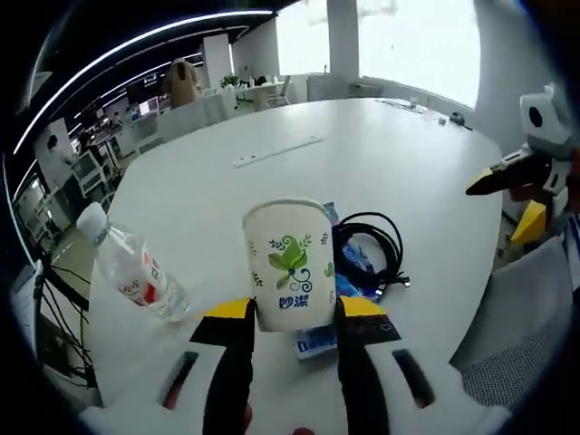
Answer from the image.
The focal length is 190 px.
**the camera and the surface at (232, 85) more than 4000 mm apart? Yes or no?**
no

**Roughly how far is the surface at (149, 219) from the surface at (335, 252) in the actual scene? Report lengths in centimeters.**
about 40.6 cm

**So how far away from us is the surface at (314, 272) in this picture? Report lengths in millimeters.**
about 102 mm

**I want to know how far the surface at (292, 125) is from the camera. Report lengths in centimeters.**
about 70.6 cm

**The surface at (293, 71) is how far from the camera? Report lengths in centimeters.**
about 341.1 cm

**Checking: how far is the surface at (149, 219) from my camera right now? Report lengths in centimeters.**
about 34.7 cm

